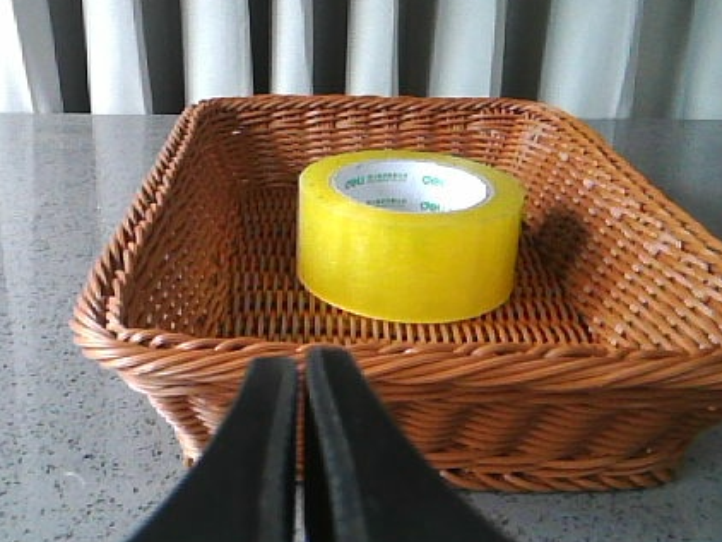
Compare the depth of the spot at column 118, row 423 and the spot at column 236, row 151. Which is farther? The spot at column 236, row 151.
The spot at column 618, row 183 closer than the brown wicker basket at column 452, row 380? (Y/N) N.
What distance separates the spot at column 488, row 472 from the camera? 305 mm.
From the camera's point of view, is the spot at column 137, row 435 more than 200 mm away? (Y/N) Y.
